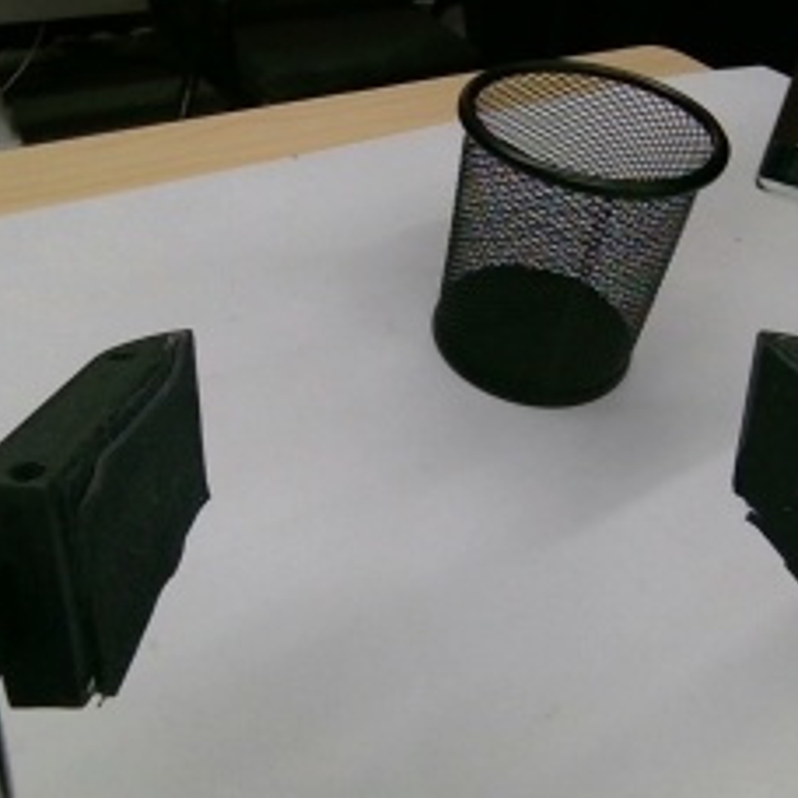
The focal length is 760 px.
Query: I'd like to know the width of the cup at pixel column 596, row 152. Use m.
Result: I'd estimate 0.075 metres.
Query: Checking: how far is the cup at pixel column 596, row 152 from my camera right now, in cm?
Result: Depth: 30.0 centimetres.
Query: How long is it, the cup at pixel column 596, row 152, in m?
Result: 0.126 metres or so.
